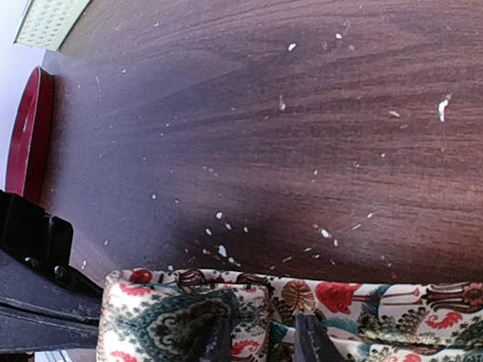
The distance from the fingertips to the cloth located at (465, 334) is 0.06m.
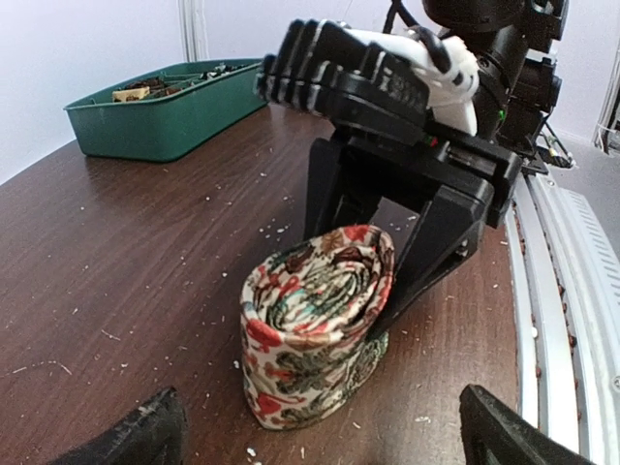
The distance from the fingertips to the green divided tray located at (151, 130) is 0.36m.
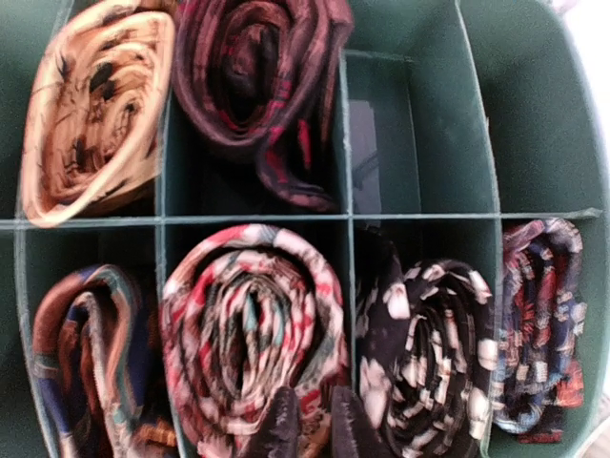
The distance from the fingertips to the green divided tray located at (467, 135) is 0.12m.
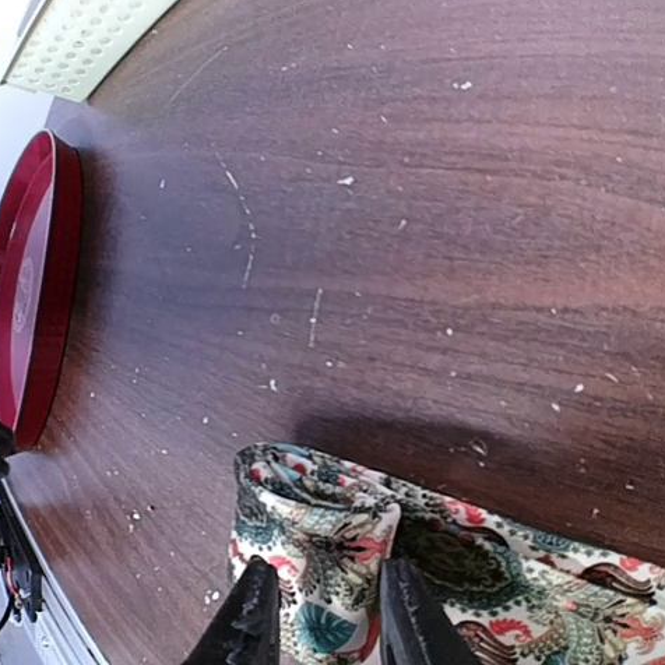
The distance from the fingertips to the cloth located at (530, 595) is 0.04m.
